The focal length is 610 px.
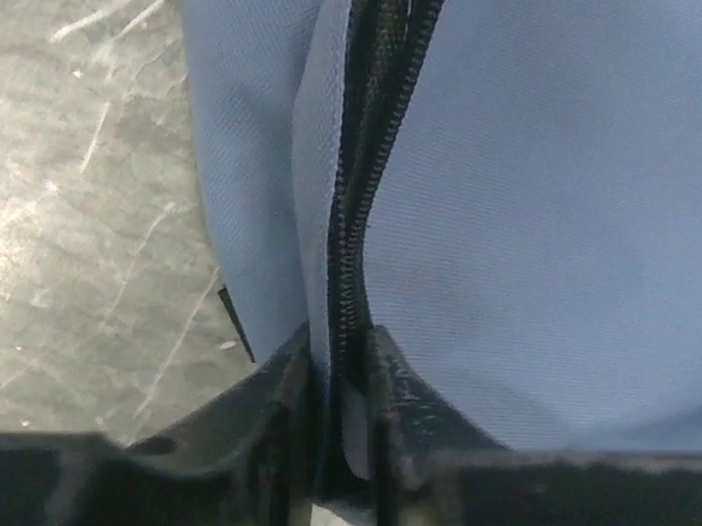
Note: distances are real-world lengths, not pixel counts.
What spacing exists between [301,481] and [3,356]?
0.381 ft

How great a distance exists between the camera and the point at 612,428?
0.22m

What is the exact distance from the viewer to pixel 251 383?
0.337ft

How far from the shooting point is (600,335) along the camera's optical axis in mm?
212

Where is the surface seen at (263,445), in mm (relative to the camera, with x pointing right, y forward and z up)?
(-11, 77, -23)

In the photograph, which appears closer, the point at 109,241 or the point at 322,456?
the point at 322,456

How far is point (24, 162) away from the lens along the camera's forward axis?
6.41 inches

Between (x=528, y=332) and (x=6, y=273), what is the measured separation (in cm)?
16.0

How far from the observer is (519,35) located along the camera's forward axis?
17.8 centimetres

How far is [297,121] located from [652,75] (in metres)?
0.13

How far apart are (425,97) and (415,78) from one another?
0.076 ft

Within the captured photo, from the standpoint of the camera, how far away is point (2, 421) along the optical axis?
0.18 metres

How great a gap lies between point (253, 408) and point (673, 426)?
0.20 m

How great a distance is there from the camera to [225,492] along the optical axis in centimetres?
5.0

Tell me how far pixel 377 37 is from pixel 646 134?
0.376 ft

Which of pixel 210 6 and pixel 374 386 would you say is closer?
pixel 374 386

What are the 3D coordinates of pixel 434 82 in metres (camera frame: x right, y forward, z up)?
(0.024, 0.172, 0.051)

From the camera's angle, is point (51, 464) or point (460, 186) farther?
point (460, 186)

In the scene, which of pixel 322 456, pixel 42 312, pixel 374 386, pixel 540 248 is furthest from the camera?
pixel 540 248

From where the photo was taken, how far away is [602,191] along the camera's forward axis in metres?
0.20

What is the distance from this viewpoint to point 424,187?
0.587 ft

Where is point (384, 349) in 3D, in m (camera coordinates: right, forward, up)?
(0.007, 0.121, -0.017)

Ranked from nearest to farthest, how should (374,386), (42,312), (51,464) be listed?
(51,464)
(374,386)
(42,312)
